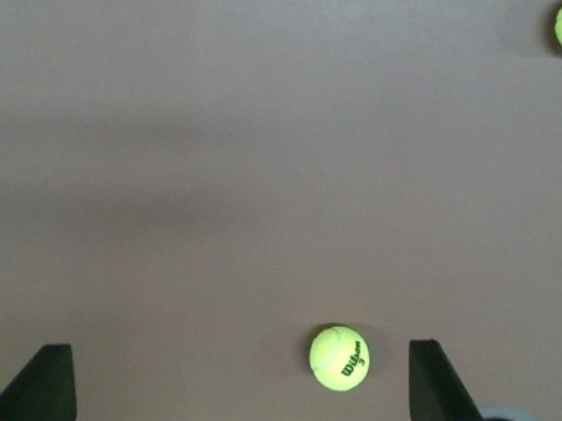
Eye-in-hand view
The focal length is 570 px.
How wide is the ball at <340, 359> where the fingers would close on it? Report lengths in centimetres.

6.6 centimetres.

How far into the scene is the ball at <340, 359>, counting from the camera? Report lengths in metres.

0.628 metres.

